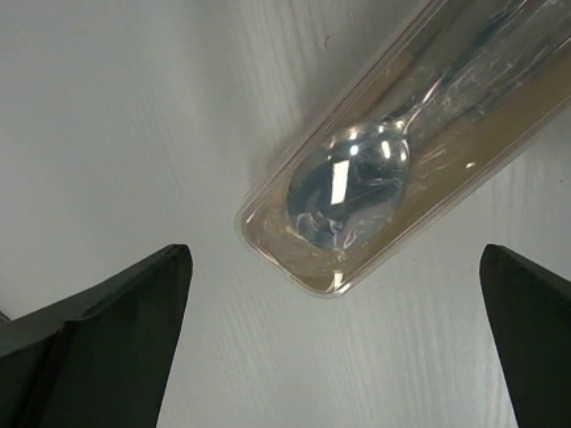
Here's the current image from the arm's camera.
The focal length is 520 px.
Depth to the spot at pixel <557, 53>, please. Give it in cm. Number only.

13.5

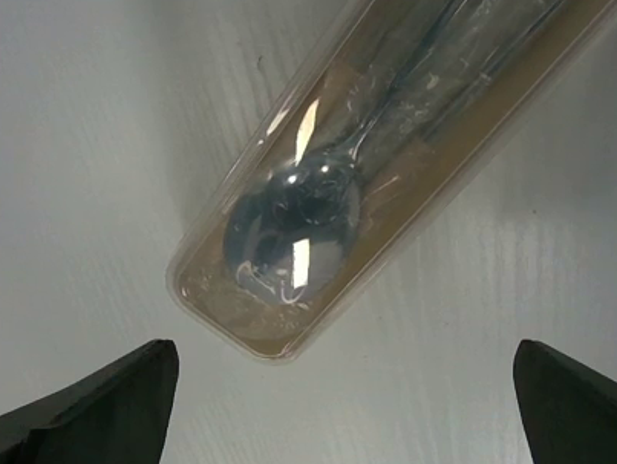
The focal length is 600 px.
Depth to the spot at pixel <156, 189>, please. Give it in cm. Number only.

20.5

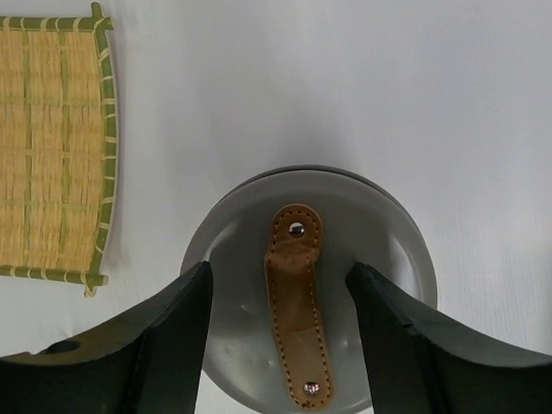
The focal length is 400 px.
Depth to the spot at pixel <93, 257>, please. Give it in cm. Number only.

32.3

